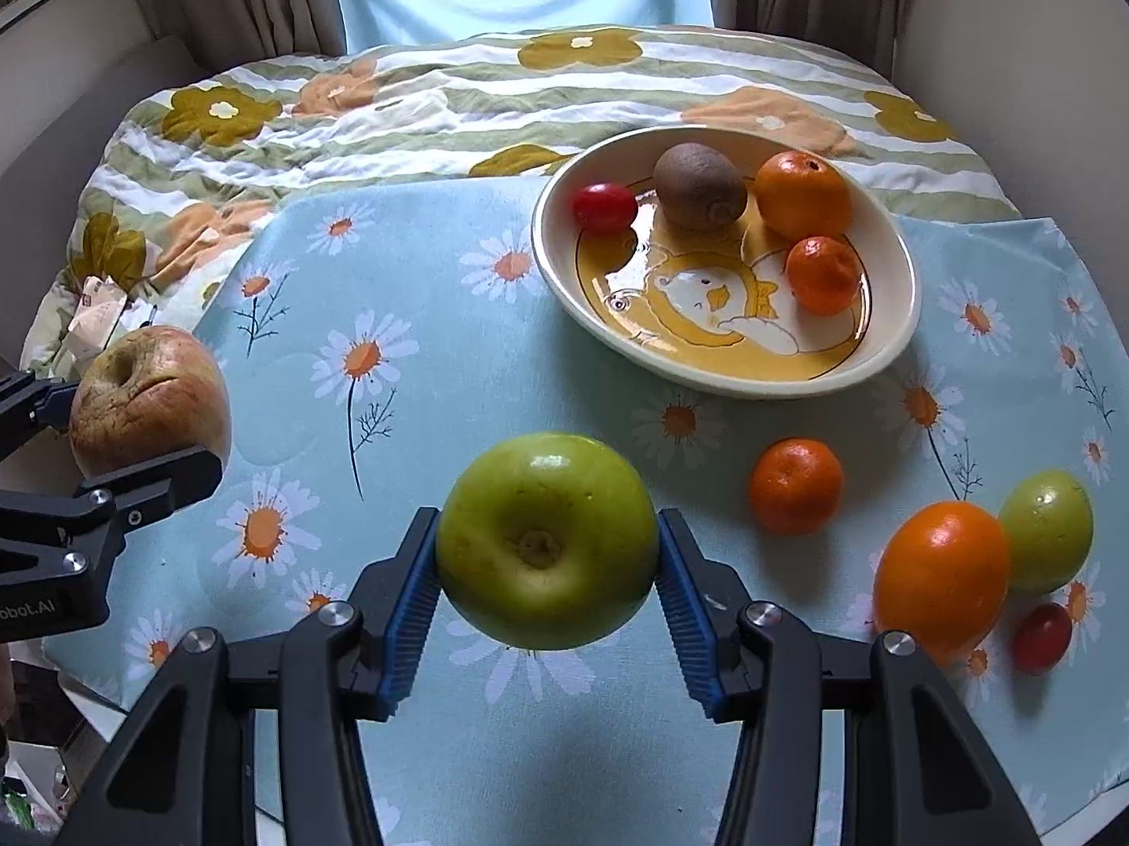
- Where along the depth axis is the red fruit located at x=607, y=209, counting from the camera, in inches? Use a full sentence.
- The red fruit located at x=607, y=209 has a depth from the camera of 9.2 inches.
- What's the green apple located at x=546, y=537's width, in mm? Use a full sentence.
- Width-wise, the green apple located at x=546, y=537 comes in at 47 millimeters.
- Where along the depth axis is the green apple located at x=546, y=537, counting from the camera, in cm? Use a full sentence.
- The camera is separated from the green apple located at x=546, y=537 by 9.4 centimeters.
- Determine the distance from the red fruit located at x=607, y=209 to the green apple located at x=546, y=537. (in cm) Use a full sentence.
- distance from the red fruit located at x=607, y=209 to the green apple located at x=546, y=537 is roughly 19.0 centimeters
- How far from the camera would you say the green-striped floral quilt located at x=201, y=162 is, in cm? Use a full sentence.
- The distance between the lens and the green-striped floral quilt located at x=201, y=162 is 74.3 centimeters.
